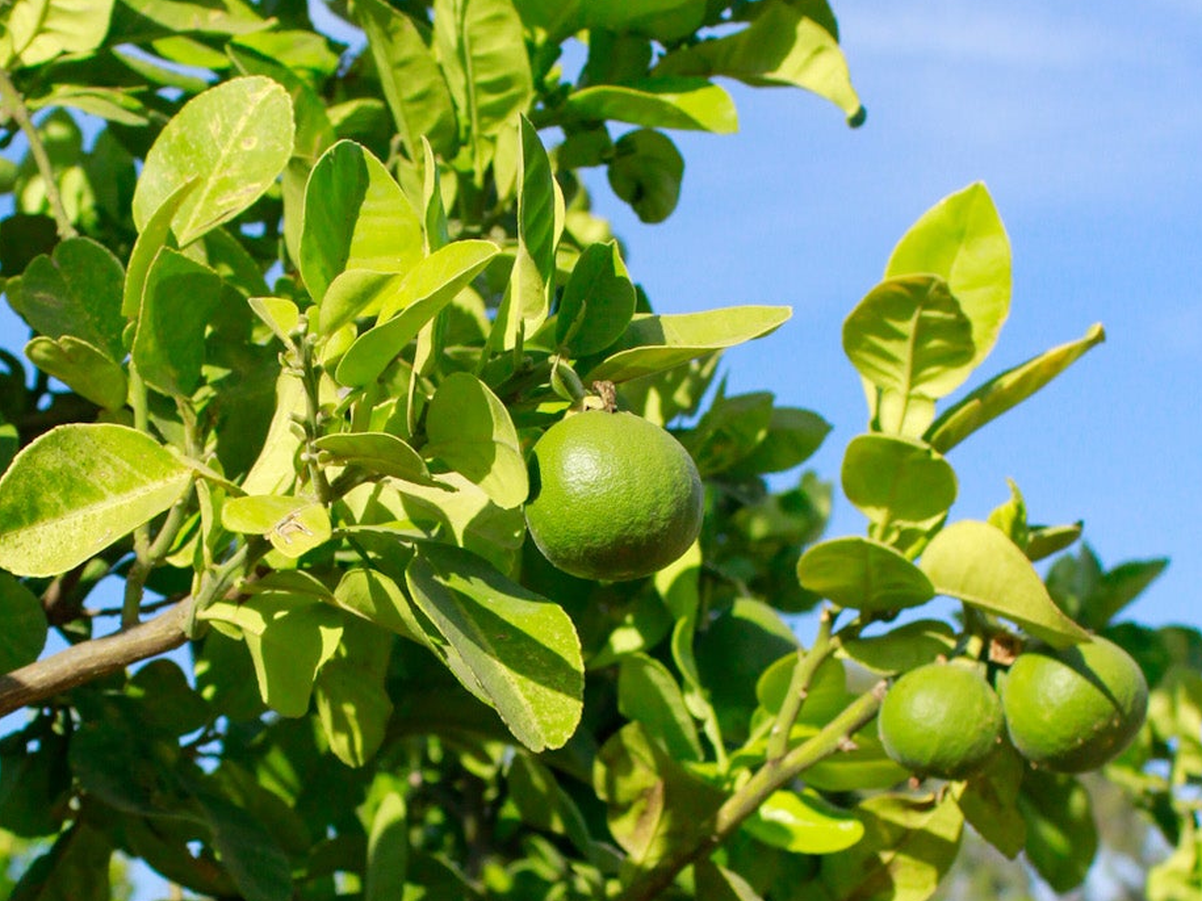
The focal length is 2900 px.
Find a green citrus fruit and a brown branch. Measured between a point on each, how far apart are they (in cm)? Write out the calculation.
Green citrus fruit: pixel (612, 497), depth ≈ 84.9 cm
Brown branch: pixel (696, 846), depth ≈ 103.3 cm
Difference in the image plane ≈ 11.7 cm
Depth difference = 103.3 − 84.9 = 18.4 cm
Total distance = √(difference in the image plane² + depth difference²) = √(11.7² + 18.4²) = 21.8 cm
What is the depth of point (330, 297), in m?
0.84
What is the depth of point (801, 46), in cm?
115.0
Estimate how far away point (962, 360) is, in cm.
96.0
